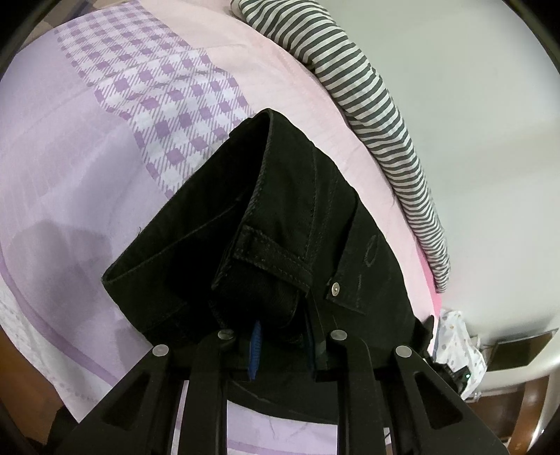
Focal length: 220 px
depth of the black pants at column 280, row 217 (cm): 10.2
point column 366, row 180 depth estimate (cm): 34.4
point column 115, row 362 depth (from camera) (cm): 8.5
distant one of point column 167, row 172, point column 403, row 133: point column 403, row 133
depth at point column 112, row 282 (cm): 8.9
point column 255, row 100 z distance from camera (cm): 20.5
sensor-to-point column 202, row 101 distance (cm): 16.0
